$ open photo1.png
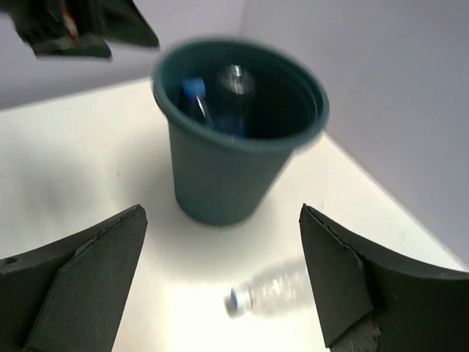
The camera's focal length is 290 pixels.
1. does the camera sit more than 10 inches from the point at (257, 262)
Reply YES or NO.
YES
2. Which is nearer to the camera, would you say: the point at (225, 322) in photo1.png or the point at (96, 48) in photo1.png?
point at (96, 48) in photo1.png
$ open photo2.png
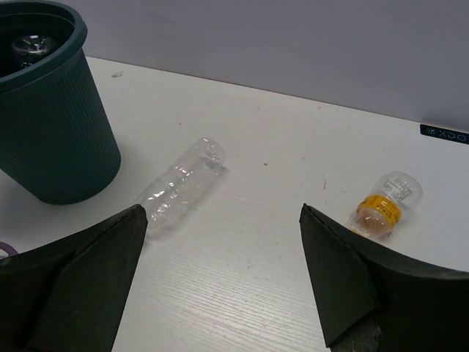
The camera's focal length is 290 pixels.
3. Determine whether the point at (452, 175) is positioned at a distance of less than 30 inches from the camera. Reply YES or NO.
YES
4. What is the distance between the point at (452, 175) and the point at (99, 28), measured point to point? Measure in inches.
32.9
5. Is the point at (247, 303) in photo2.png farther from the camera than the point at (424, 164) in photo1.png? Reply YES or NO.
NO
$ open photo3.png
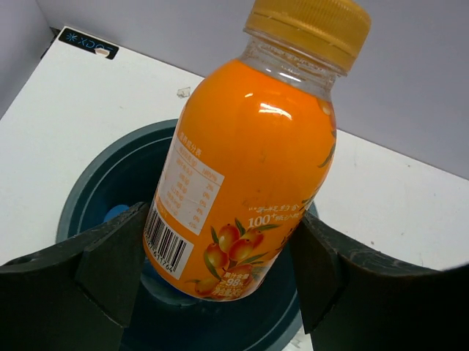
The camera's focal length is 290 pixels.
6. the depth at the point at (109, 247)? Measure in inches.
3.8
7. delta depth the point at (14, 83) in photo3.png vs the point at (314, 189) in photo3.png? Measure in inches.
16.7
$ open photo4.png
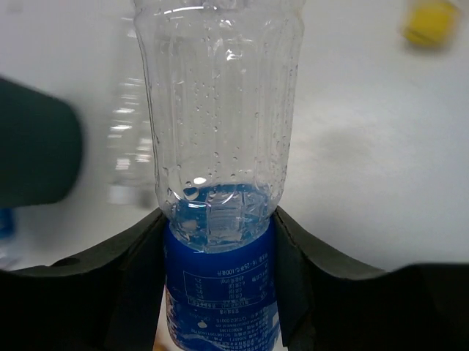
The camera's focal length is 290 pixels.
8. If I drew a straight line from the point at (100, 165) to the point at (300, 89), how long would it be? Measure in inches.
10.6
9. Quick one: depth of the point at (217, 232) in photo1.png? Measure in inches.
20.0
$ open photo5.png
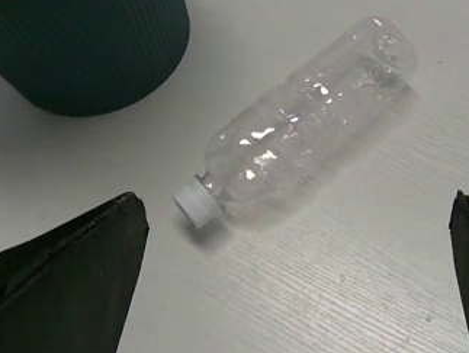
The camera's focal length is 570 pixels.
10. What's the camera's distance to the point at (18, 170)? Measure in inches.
19.2
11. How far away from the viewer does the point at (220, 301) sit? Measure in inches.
16.1
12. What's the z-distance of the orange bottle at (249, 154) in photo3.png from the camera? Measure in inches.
3.7
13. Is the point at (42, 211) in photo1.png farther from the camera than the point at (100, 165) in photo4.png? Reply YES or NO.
YES
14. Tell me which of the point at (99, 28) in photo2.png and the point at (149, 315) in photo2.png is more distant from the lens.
point at (99, 28) in photo2.png
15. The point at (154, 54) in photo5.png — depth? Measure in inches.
18.5
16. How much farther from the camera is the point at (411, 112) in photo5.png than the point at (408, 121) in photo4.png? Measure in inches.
8.8
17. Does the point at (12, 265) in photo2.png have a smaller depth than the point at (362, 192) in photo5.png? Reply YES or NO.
YES
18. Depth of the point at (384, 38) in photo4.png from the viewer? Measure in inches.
9.3
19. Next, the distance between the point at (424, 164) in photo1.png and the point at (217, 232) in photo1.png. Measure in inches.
16.9
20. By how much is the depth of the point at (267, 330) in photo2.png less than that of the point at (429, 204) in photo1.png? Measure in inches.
8.7
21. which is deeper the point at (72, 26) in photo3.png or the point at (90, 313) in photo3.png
point at (72, 26) in photo3.png
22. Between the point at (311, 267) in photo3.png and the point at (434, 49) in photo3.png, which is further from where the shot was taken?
point at (434, 49) in photo3.png
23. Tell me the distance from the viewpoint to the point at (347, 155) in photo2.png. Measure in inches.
21.5
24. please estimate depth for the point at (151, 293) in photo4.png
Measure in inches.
4.3
